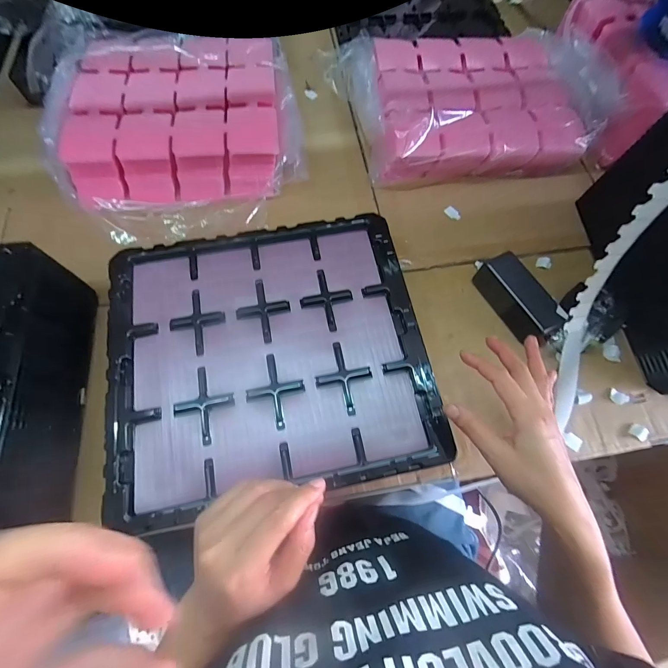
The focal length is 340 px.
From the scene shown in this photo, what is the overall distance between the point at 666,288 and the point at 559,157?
262mm

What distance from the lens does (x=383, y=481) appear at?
1.412 ft

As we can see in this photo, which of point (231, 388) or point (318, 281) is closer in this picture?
point (231, 388)

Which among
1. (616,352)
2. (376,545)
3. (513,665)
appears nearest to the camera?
(513,665)

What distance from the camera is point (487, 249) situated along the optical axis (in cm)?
55.4

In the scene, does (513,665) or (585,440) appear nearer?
(513,665)

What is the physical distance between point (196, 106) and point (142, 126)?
87mm

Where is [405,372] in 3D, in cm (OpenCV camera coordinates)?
(8.6, 4.6, 40.6)

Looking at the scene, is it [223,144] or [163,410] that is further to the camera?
[223,144]

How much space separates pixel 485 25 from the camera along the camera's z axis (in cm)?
72.5

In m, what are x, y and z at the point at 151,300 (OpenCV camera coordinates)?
(-0.230, -0.043, 0.428)

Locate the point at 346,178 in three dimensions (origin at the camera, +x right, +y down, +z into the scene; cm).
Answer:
(2.1, -26.5, 57.6)

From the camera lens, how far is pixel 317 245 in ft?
1.52

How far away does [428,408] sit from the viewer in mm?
390

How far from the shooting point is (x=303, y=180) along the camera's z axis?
556 millimetres

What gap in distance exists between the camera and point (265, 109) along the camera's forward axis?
529 millimetres

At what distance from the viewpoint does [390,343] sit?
0.42 meters

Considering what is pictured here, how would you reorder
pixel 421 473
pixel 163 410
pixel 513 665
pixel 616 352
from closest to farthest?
pixel 513 665 → pixel 163 410 → pixel 421 473 → pixel 616 352

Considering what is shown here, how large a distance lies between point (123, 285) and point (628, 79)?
0.80 meters

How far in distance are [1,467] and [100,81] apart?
0.57 metres

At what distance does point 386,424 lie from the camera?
389 mm

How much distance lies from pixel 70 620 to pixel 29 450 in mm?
304

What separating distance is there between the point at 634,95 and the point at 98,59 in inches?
33.52
